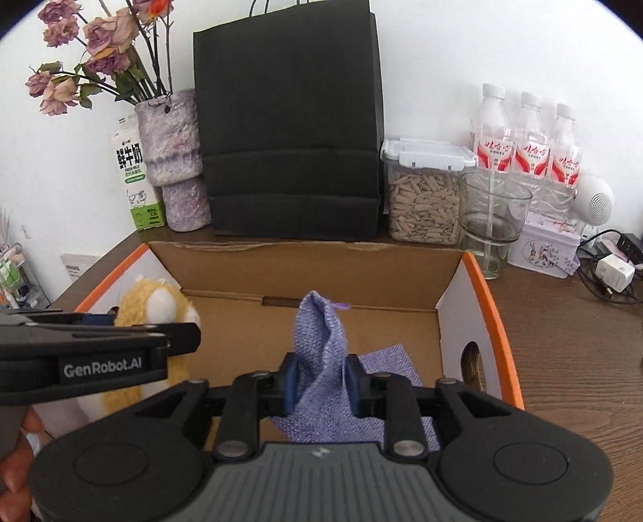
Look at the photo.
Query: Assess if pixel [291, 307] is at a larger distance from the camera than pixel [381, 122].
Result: Nope.
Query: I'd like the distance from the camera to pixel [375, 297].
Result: 282 mm.
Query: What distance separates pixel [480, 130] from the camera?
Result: 319 mm.
